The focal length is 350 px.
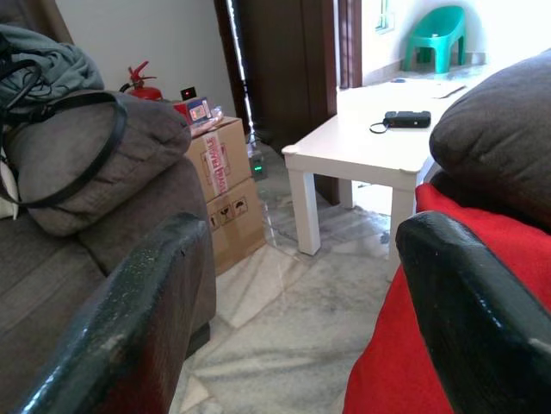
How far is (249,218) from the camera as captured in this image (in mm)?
1089

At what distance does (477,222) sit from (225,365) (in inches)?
26.35

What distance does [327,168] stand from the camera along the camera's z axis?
87.5cm

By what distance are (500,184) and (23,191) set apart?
65.6 cm

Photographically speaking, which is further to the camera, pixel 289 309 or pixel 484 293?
pixel 289 309

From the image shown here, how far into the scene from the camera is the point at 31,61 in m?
0.720

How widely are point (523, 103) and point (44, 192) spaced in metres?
0.627

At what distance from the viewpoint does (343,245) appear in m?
1.115

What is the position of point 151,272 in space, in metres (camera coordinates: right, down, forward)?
(-0.024, 0.013, 0.066)

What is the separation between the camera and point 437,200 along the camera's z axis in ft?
1.395

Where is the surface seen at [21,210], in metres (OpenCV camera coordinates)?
(-0.428, 0.007, 0.580)

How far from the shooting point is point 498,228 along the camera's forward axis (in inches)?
14.31

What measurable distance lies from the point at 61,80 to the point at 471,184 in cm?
87.1

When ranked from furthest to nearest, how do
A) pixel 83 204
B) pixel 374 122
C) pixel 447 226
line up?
1. pixel 374 122
2. pixel 83 204
3. pixel 447 226

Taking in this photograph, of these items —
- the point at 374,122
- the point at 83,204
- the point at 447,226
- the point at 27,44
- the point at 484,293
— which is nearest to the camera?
the point at 484,293

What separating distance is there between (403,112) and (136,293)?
1.027 meters

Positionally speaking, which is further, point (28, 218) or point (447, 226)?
point (28, 218)

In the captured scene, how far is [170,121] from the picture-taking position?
0.587m

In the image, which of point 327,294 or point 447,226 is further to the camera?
point 327,294

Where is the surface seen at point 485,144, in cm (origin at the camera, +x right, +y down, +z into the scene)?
(23.0, -6.7, 38.0)

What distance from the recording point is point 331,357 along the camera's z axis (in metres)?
0.803

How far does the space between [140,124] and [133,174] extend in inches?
3.22

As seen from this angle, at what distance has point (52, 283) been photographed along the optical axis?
533 mm
